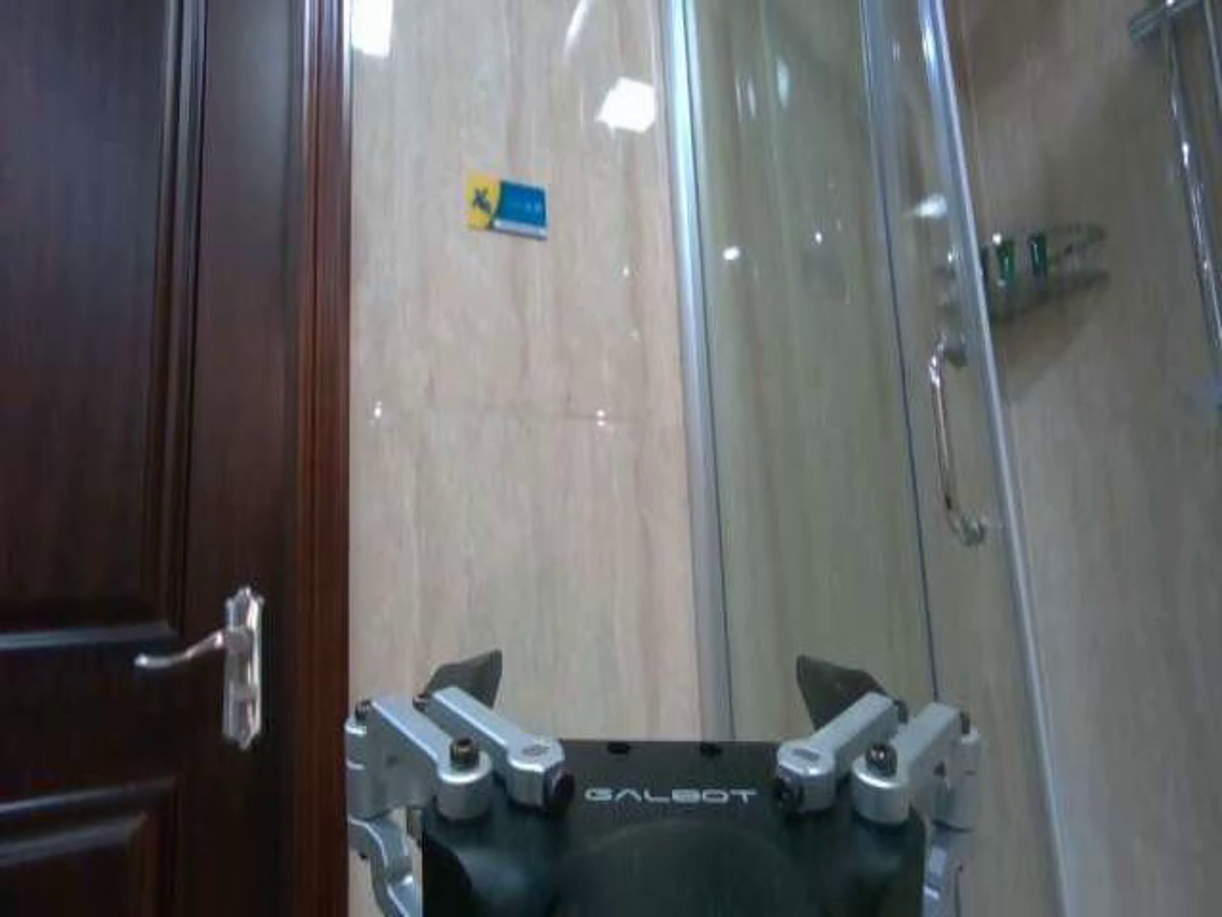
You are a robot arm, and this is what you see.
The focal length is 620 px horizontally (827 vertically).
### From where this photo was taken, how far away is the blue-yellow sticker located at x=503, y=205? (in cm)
89.0cm

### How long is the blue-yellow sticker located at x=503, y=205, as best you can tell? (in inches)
4.6in

